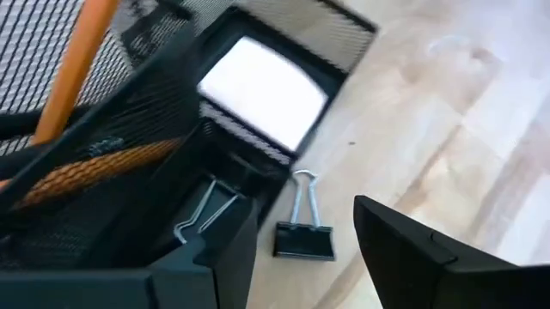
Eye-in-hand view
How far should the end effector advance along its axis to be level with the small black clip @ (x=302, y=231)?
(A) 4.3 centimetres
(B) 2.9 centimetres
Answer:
A
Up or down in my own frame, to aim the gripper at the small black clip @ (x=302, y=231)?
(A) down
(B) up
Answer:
A
